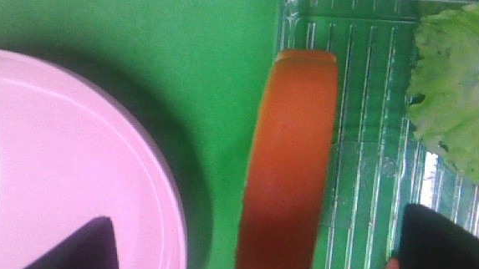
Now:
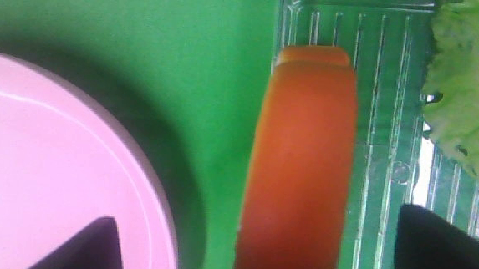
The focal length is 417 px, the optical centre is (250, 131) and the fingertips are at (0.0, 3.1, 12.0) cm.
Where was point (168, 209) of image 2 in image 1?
[179, 199]
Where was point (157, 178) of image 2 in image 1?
[170, 169]
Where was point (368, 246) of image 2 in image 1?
[360, 235]
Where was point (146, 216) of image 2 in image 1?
[159, 205]
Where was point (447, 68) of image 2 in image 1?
[428, 73]
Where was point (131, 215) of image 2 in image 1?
[145, 204]
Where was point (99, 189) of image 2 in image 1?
[116, 180]
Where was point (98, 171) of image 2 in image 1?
[115, 164]
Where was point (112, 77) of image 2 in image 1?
[130, 79]
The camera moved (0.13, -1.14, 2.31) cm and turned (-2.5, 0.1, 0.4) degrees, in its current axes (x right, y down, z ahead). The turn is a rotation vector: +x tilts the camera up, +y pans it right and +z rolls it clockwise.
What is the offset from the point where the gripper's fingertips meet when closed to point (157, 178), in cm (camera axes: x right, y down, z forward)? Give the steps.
In image 1: (170, 169)
Lens distortion: small
With the camera's turn undone = (170, 169) rotated by (2.5, -0.1, -0.4) degrees = (170, 151)
Disparity in y = 151 - 178 = -27 px
Pixels from centre = 151 - 131 = 20 px
Depth = (focal length * move down - pixels from centre * move ahead) / disparity = (417 * (-1.14) - 20 * 2.31) / (-27) = (-475.38 - 46.2) / (-27) = -521.58 / (-27) = 19.3 cm
Right of the camera = (x - centre x) * depth / focal length = (157 - 250) * 19.3 / 417 = -4.3 cm
Down from the camera = (y - centre y) * depth / focal length = (178 - 131) * 19.3 / 417 = 2.2 cm
Offset = (right, down, depth) - fingertips = (-4.3, 2.2, 19.3) - (0.0, 3.1, 12.0) = (-4.3, -0.9, 7.3) cm
Between the fingers? no
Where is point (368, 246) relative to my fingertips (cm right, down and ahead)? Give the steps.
In image 1: (360, 235)
Lens distortion: small
With the camera's turn undone = (360, 235) rotated by (2.5, -0.1, -0.4) degrees = (359, 215)
Disparity in y = 215 - 246 = -31 px
Pixels from centre = 215 - 131 = 84 px
Depth = (focal length * move down - pixels from centre * move ahead) / disparity = (417 * (-1.14) - 84 * 2.31) / (-31) = (-475.38 - 194.04) / (-31) = -669.42 / (-31) = 21.6 cm
Right of the camera = (x - centre x) * depth / focal length = (368 - 250) * 21.6 / 417 = 6.1 cm
Down from the camera = (y - centre y) * depth / focal length = (246 - 131) * 21.6 / 417 = 6.0 cm
Offset = (right, down, depth) - fingertips = (6.1, 6.0, 21.6) - (0.0, 3.1, 12.0) = (6.1, 2.9, 9.6) cm
Between the fingers? no
